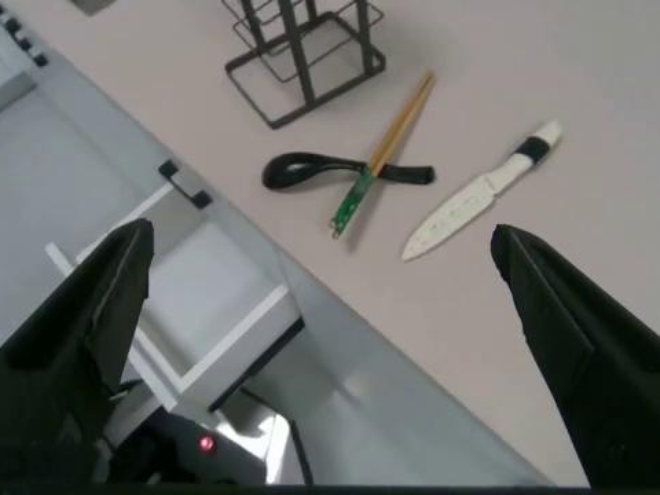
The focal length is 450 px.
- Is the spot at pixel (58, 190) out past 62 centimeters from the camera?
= Yep
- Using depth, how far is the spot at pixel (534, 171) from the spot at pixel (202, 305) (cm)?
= 60.3
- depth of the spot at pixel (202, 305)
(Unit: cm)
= 83.1
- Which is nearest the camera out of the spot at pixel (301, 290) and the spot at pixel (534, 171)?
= spot at pixel (534, 171)
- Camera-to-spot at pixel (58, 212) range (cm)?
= 138.8
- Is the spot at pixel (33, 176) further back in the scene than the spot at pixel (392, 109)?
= Yep
